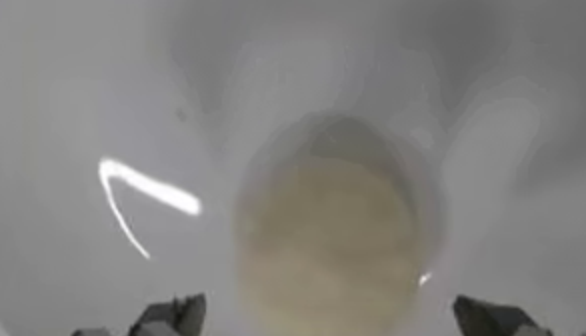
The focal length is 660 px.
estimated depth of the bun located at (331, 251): 283 mm
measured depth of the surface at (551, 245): 286 mm
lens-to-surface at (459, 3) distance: 274 mm
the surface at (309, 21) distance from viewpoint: 277 mm
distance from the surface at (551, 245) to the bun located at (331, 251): 97 mm
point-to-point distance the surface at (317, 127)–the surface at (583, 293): 139 mm
